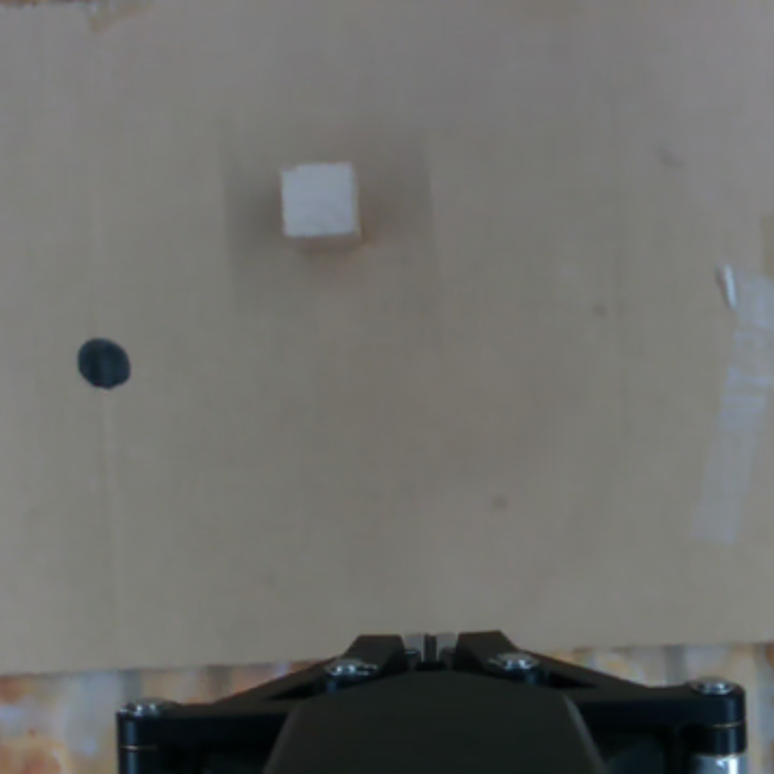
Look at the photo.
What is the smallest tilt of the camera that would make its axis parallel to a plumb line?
About 2 degrees
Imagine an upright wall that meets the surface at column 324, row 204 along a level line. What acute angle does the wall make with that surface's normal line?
About 2 degrees
